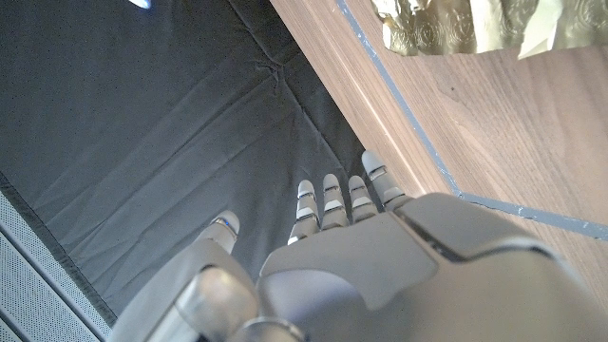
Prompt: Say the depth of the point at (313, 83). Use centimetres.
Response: 59.0

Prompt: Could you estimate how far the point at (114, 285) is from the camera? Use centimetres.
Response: 57.1

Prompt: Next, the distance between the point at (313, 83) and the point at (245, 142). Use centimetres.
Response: 24.0

